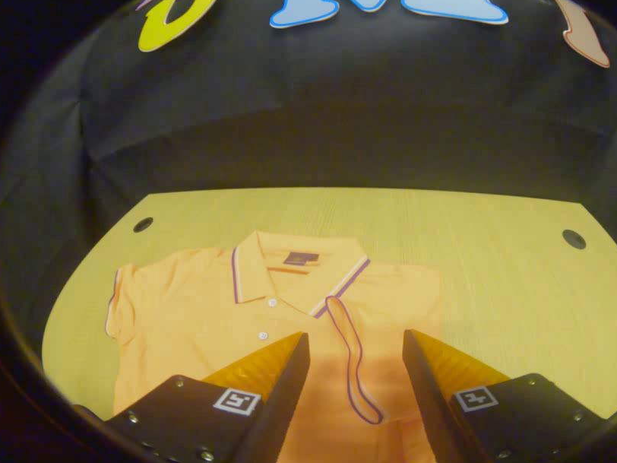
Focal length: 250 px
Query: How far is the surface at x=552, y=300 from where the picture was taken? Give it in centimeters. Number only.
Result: 16.5
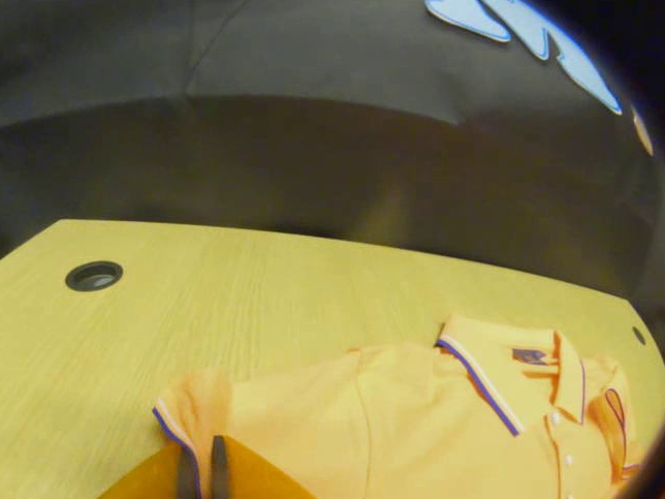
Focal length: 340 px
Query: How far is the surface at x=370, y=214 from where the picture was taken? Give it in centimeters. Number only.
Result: 40.5
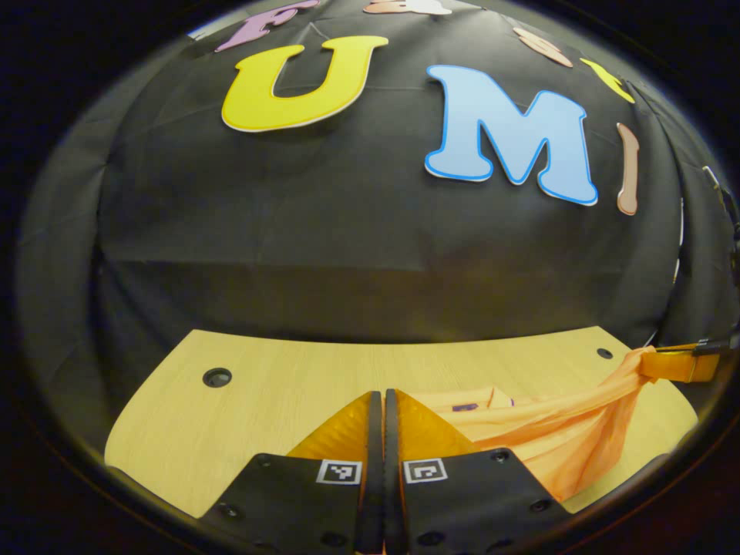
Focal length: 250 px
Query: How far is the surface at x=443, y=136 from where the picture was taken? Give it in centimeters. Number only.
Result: 36.2
